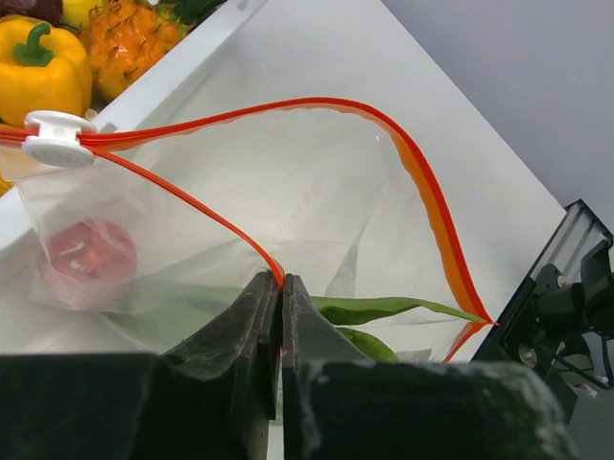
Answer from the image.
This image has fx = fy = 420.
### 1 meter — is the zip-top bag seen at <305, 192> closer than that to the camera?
yes

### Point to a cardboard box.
not visible

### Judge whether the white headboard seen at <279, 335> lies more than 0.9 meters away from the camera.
no white headboard in view

